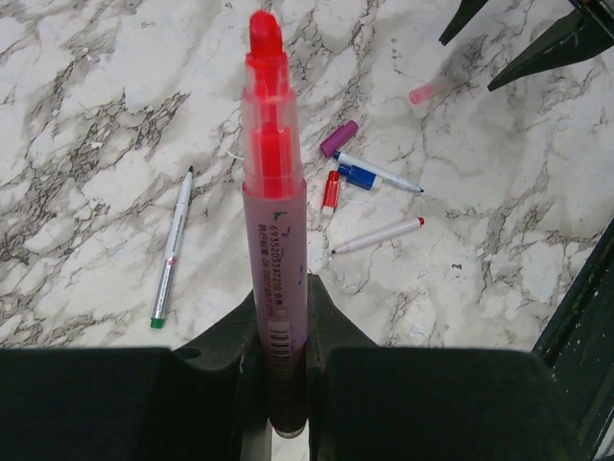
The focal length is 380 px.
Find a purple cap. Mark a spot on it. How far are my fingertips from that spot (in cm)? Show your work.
Where the fingertips would meet: at (293, 283), depth ≈ 14.9 cm
Purple cap: at (340, 136), depth ≈ 33.5 cm
Forward = object depth - fingertip depth = 33.5 - 14.9 = 18.6 cm
Right of the fingertips ≈ 3.3 cm
Down from the fingertips ≈ -10.6 cm
Total distance = sqrt(forward^2 + right^2 + down^2) = sqrt(18.6^2 + 3.3^2 + (-10.6)^2) = 21.7 cm
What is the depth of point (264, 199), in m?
0.06
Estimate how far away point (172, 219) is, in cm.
31.3
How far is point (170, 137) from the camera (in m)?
0.33
